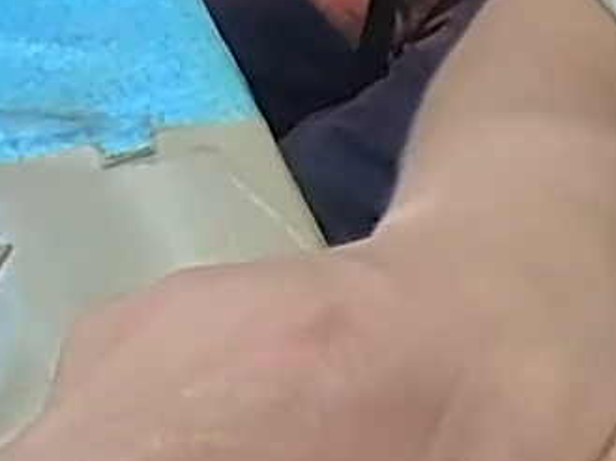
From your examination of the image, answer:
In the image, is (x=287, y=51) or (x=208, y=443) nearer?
(x=208, y=443)

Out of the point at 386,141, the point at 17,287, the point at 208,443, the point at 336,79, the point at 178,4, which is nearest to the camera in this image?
the point at 208,443

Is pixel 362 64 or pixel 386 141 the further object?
pixel 362 64

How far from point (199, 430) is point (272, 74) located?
2.532 ft

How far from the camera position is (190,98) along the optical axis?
1.553 ft

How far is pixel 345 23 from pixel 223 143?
45.5 cm

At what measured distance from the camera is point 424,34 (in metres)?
0.79

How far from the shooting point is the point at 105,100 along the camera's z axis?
472 mm

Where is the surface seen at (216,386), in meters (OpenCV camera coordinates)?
(-0.009, 0.016, 0.121)

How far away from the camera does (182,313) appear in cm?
13.6

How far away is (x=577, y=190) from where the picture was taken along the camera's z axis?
0.642ft

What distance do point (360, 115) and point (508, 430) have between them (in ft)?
2.08

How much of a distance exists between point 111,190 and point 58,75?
0.09 metres

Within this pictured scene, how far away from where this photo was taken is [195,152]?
0.44m

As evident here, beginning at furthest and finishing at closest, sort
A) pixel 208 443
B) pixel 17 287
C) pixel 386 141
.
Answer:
1. pixel 386 141
2. pixel 17 287
3. pixel 208 443

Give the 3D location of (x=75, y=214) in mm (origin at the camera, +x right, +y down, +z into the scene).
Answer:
(-82, -6, 414)

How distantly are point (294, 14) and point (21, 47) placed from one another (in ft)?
1.32

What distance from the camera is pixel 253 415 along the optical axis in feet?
0.38

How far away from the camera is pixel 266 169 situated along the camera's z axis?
42.6cm

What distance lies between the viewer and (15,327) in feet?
1.22

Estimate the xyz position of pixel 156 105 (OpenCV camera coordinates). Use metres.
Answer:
(-0.061, -0.050, 0.468)

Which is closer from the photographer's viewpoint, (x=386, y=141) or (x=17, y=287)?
(x=17, y=287)

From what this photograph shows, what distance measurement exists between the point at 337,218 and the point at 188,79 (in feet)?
0.81
